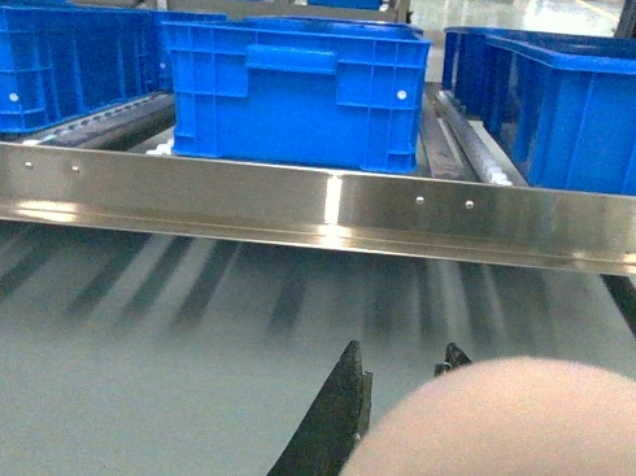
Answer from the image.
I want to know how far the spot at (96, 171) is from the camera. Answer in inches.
25.2 inches
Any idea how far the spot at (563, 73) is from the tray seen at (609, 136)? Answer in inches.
3.7 inches
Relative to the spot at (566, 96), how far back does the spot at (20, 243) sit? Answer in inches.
22.9 inches
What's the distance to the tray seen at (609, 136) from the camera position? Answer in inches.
22.6 inches
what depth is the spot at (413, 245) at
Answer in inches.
24.8 inches
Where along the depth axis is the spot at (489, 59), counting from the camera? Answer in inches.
36.2 inches
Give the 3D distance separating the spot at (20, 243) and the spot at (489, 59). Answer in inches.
39.8 inches
